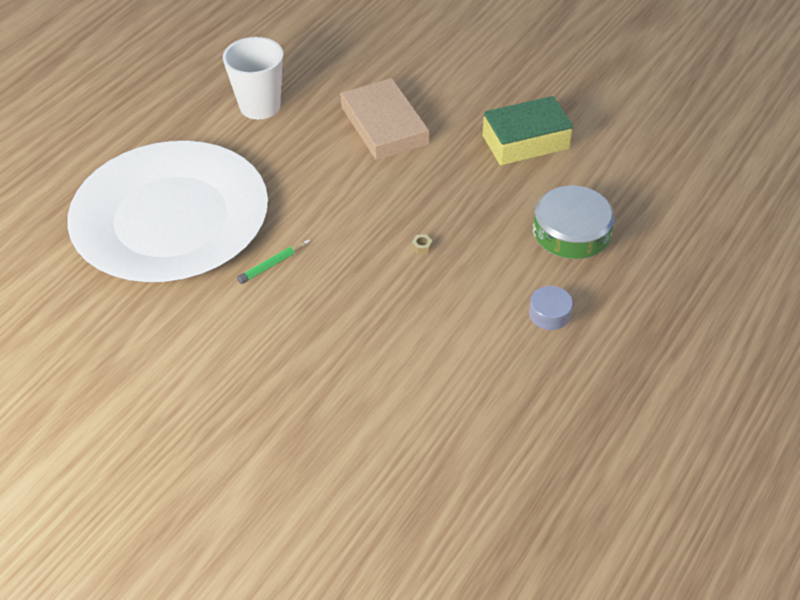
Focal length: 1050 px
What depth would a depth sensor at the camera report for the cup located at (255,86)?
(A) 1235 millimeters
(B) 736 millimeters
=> A
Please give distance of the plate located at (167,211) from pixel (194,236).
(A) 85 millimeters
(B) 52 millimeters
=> B
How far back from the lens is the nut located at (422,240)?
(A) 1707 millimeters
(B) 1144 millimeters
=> B
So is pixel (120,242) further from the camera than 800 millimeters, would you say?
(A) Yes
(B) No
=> A
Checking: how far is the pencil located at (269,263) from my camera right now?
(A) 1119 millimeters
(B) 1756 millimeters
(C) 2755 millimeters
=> A
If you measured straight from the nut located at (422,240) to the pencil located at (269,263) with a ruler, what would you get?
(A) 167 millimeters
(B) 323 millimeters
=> A
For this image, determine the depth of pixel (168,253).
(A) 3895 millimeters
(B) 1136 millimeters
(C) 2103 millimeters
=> B
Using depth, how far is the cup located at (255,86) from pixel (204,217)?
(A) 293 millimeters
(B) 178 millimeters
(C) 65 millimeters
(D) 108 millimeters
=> B
